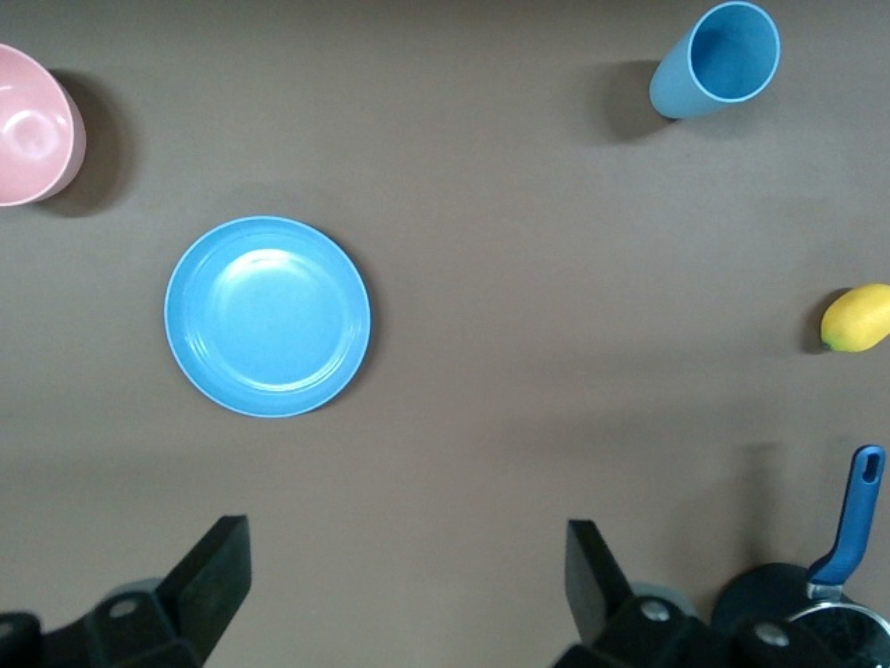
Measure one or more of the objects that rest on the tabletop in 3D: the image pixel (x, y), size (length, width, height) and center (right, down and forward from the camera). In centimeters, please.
1. blue plate: [267, 316], [19.5, 19.3, 1.6], [-17.4, -1.5, 53.8] cm

